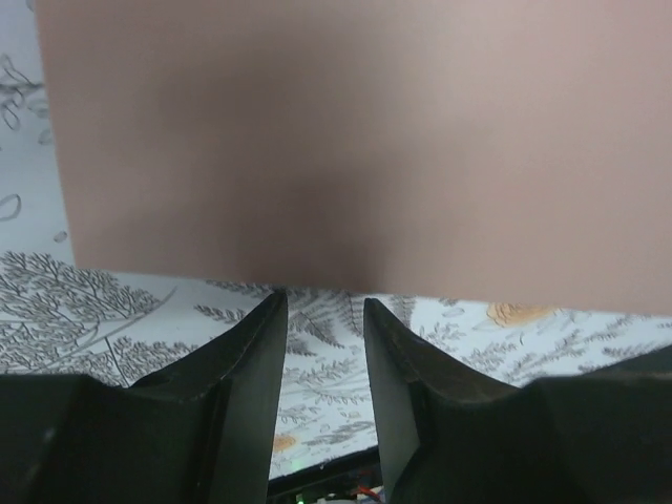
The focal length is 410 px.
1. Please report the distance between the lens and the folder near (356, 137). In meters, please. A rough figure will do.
0.10
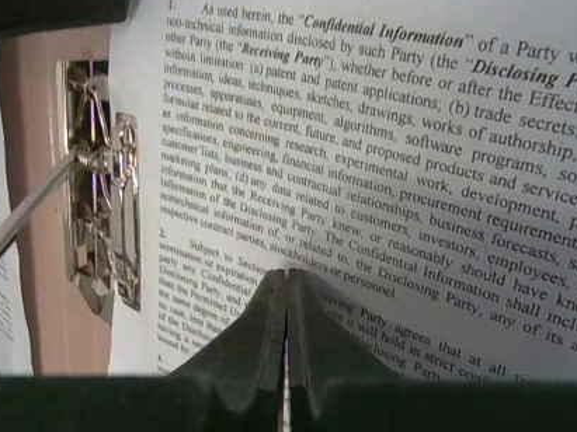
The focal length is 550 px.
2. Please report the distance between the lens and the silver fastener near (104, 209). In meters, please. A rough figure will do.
0.19
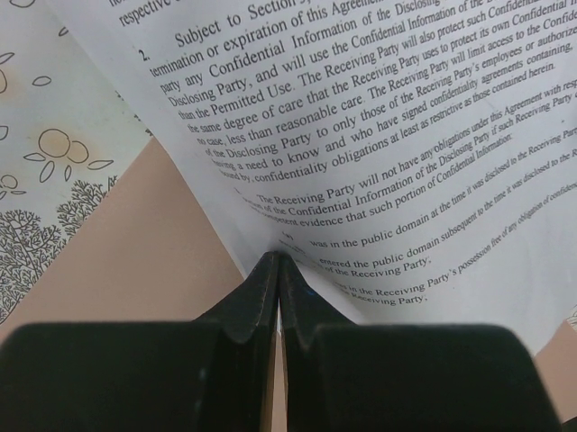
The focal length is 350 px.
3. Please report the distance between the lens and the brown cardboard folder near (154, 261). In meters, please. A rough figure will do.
0.15
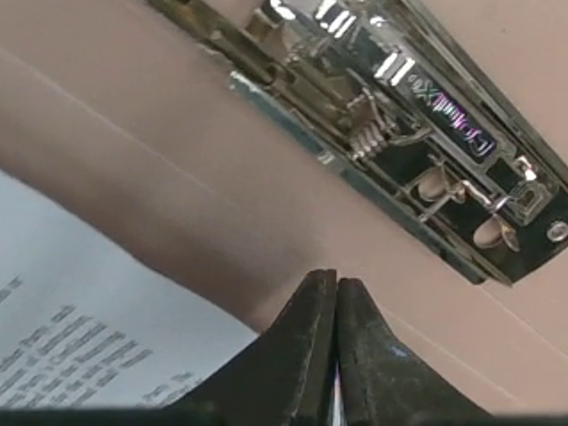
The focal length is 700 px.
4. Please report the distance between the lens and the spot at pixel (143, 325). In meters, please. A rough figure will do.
0.17
